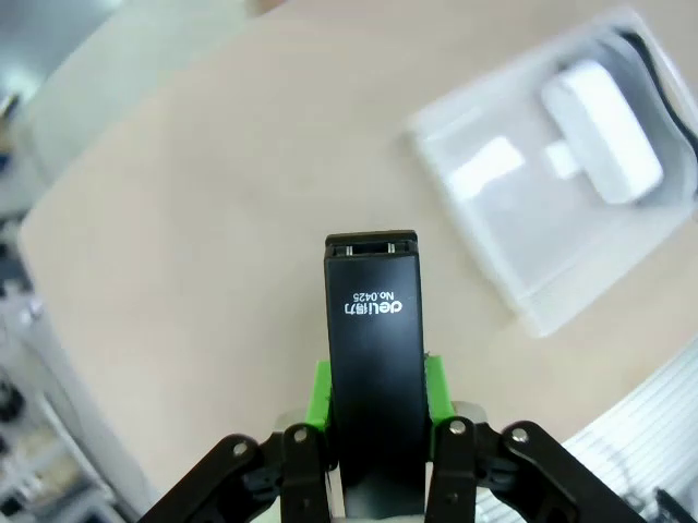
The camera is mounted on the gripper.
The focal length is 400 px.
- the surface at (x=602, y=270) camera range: 12.3 in
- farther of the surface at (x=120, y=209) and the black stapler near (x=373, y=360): the surface at (x=120, y=209)
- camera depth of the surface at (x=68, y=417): 47.6 in
